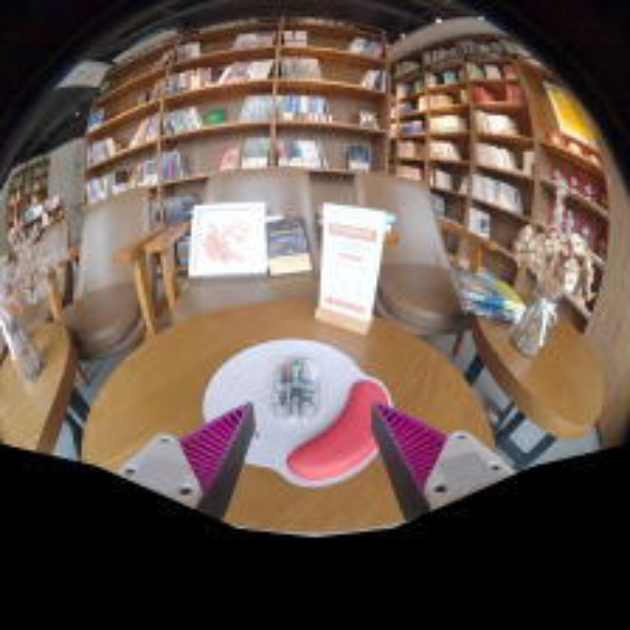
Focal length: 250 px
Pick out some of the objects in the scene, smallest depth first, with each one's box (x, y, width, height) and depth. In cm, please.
1. red wrist rest: [287, 380, 101, 101]; 24.4 cm
2. white sign: [318, 202, 67, 119]; 38.2 cm
3. brown leather chair: [354, 172, 116, 166]; 83.9 cm
4. framed floral picture: [188, 202, 79, 74]; 85.9 cm
5. dark book: [267, 217, 45, 59]; 89.7 cm
6. brown leather chair: [146, 166, 172, 157]; 92.0 cm
7. dark book: [349, 146, 19, 26]; 169.3 cm

